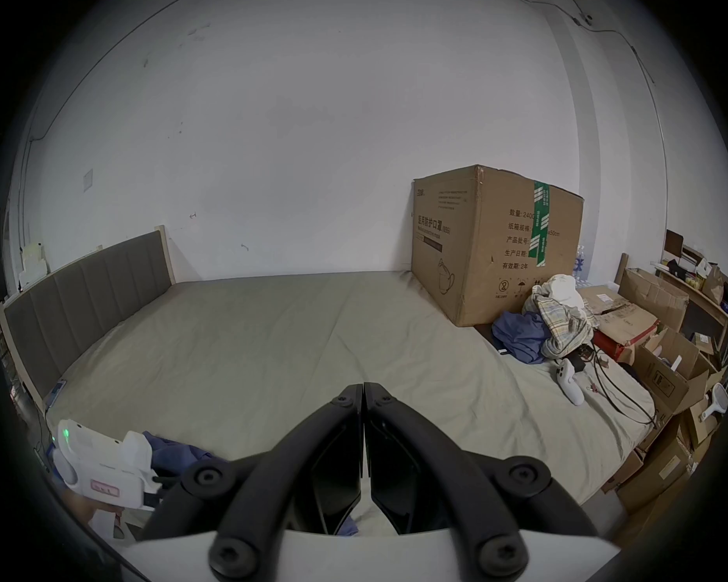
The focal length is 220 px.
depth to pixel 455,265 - 68 centimeters
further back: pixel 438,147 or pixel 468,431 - pixel 438,147
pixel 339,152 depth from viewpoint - 98 centimeters
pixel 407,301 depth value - 86 centimeters
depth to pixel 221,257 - 112 centimeters
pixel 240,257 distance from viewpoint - 114 centimeters
